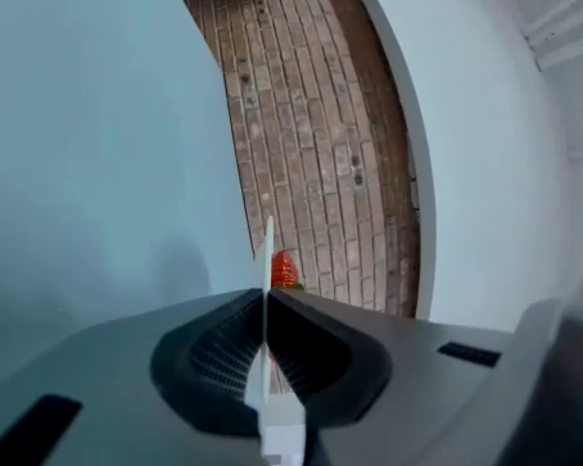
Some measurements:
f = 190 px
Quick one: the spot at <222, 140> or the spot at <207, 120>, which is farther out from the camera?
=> I'd go with the spot at <222, 140>.
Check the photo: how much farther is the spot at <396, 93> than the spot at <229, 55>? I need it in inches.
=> About 3.5 inches.
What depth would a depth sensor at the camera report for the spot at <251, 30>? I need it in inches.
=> Roughly 19.2 inches from the viewpoint.
